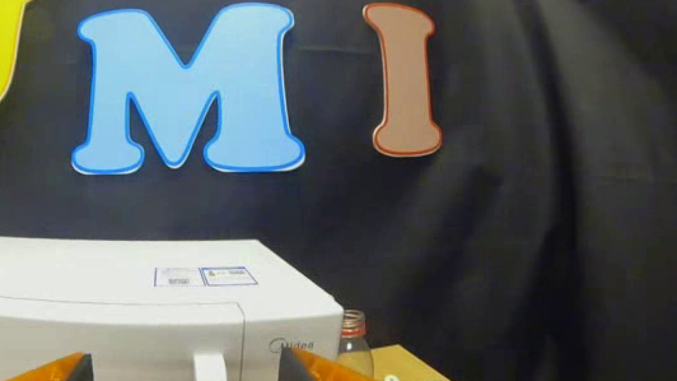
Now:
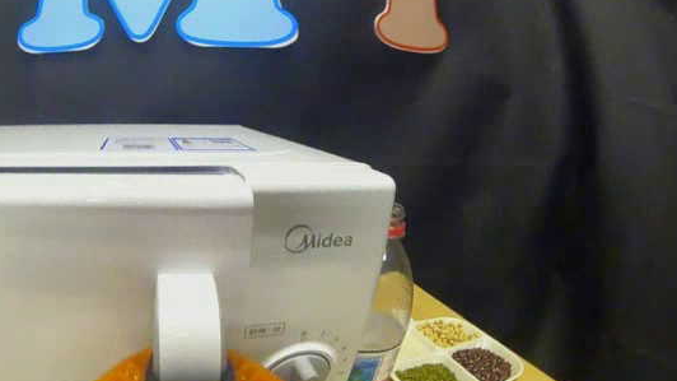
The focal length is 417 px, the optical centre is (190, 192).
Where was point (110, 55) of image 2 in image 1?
[150, 176]
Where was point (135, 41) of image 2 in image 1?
[170, 167]
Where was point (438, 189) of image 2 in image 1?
[433, 273]
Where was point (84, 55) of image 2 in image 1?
[129, 177]
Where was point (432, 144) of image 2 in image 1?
[427, 236]
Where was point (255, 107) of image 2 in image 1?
[271, 217]
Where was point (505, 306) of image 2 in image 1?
[502, 365]
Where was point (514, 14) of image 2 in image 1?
[504, 103]
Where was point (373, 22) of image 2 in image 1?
[371, 134]
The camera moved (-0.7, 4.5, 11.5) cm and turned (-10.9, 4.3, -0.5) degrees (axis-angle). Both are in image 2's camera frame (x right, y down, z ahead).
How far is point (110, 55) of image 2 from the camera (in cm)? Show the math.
In image 1: (150, 176)
Lens distortion: too large to triangulate
Estimated depth ~ 47.6 cm
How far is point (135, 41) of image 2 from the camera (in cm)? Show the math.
In image 1: (170, 167)
Lens distortion: too large to triangulate
Estimated depth ~ 47.4 cm
